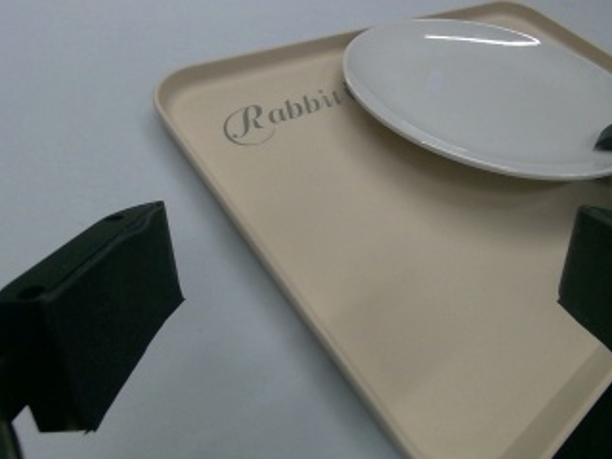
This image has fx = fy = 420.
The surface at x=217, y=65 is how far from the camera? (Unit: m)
0.262 m
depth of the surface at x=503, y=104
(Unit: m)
0.295 m
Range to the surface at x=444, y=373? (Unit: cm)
16.7 cm
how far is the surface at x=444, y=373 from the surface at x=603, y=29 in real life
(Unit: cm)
45.3 cm
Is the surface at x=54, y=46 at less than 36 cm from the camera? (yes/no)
yes
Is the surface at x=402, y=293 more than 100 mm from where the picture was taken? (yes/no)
yes
